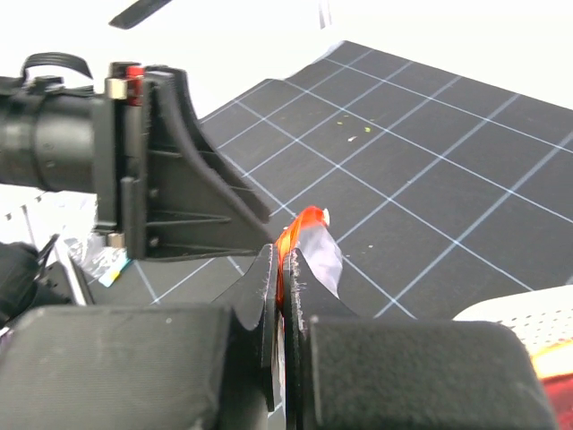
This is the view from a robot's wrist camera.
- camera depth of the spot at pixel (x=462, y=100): 57 cm
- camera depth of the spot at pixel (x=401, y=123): 57 cm
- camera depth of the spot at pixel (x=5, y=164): 18 cm
